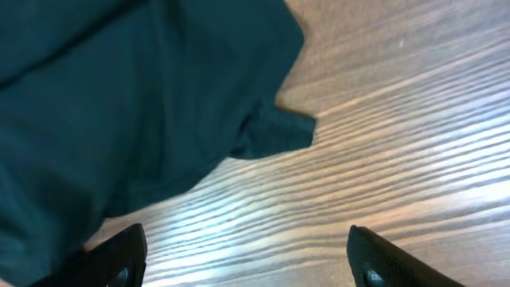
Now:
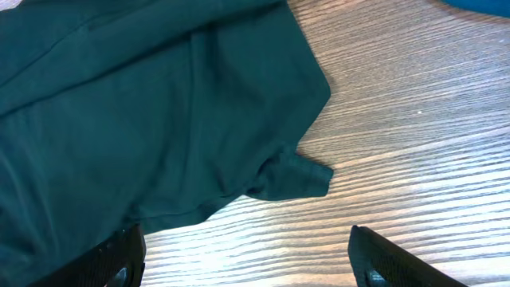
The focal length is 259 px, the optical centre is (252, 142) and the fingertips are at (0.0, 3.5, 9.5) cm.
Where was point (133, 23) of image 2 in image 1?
out of view
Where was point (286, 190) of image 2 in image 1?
[269, 146]
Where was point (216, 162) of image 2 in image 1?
[194, 127]
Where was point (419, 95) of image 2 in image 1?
[398, 25]
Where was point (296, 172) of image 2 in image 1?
[277, 126]
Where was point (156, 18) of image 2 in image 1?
out of view
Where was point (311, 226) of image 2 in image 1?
[302, 179]
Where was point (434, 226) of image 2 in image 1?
[426, 162]
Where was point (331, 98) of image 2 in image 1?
[306, 43]
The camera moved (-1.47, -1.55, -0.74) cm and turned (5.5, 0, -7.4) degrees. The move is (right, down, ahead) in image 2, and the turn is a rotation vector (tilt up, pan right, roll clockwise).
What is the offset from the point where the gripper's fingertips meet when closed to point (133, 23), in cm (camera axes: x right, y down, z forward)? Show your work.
In image 1: out of view, so can't triangulate
Estimated depth ≈ 23.2 cm
Right of the camera ≈ -10.8 cm
Down from the camera ≈ -10.8 cm
Offset = (right, down, depth) - fingertips = (-10.8, -10.8, 23.2) - (0.0, 3.5, 9.5) = (-10.8, -14.3, 13.7) cm
Would closing now pinch that exact spot? no
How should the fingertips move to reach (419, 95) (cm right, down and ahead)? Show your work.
In image 1: (398, 25)
Lens distortion: small
Without the rotation = (398, 25) rotated by (-5.5, 0, 7.4) degrees = (405, 72)
Disparity in y = 72 - 95 = -23 px
Pixels from centre = 72 - 142 = -70 px
Depth = (focal length * move down - pixels from centre * move ahead) / disparity = (259 * (-1.55) - (-70) * (-0.74)) / (-23) = (-401.45 - 51.8) / (-23) = -453.25 / (-23) = 19.7 cm
Right of the camera = (x - centre x) * depth / focal length = (419 - 252) * 19.7 / 259 = 12.7 cm
Down from the camera = (y - centre y) * depth / focal length = (95 - 142) * 19.7 / 259 = -3.6 cm
Offset = (right, down, depth) - fingertips = (12.7, -3.6, 19.7) - (0.0, 3.5, 9.5) = (12.7, -7.1, 10.2) cm
Would closing now pinch that exact spot? no
